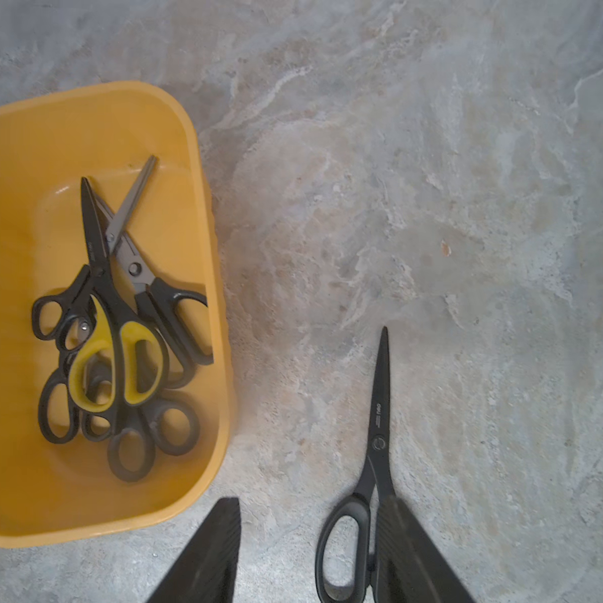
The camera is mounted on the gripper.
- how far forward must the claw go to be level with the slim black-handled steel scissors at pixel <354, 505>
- The forward distance from the fingertips along the approach axis to the slim black-handled steel scissors at pixel <354, 505> is 8.8 centimetres.
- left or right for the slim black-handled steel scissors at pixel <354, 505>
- Relative to the gripper, the slim black-handled steel scissors at pixel <354, 505> is on the right.
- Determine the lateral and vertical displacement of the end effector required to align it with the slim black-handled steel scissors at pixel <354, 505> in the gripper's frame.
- To center the slim black-handled steel scissors at pixel <354, 505> on the tool axis, the gripper moves 3.0 centimetres right and 11.7 centimetres down.
